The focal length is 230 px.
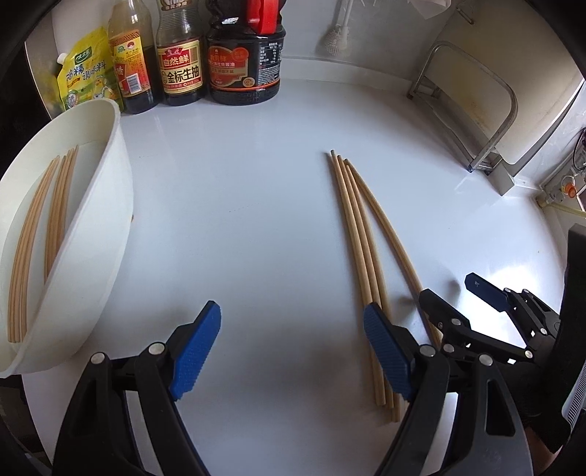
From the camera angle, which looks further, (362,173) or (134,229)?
(362,173)

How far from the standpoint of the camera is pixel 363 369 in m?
0.139

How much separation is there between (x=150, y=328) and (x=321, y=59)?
43.6 cm

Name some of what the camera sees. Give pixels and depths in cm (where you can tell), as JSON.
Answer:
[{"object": "white tray", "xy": [92, 227]}, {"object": "yellow-green pouch", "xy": [86, 75]}, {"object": "tall bottle", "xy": [131, 60]}, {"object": "wide black jug", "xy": [244, 60], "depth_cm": 19.2}, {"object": "dark bottle", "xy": [181, 55]}]

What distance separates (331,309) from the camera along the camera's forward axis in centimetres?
15.6

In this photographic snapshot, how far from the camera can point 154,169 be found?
19.3 cm

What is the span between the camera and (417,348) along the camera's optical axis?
71mm

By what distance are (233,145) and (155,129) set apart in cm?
12.2

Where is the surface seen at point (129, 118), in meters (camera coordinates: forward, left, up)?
(0.233, 0.249, 0.195)

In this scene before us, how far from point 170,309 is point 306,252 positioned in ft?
0.366

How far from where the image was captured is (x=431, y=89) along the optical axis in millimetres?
331

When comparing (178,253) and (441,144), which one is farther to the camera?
(441,144)

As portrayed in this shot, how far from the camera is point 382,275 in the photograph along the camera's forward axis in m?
0.169

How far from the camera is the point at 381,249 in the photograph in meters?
0.183

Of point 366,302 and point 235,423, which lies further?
point 366,302

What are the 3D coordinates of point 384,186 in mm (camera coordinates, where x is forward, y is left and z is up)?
(217, -97, 62)

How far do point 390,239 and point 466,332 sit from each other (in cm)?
10.8

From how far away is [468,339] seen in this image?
0.097 metres
